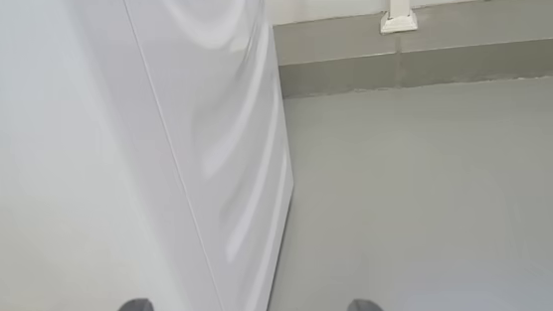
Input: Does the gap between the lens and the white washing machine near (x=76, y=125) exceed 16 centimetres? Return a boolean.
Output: True
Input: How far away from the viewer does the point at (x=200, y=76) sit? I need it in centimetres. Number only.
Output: 37.2
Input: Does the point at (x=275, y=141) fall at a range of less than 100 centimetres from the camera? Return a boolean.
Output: True
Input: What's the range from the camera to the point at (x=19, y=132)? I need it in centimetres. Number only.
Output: 26.2
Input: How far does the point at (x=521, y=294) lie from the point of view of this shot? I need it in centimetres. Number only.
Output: 52.5
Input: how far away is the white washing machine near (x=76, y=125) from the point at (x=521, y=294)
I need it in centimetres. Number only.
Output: 48.4
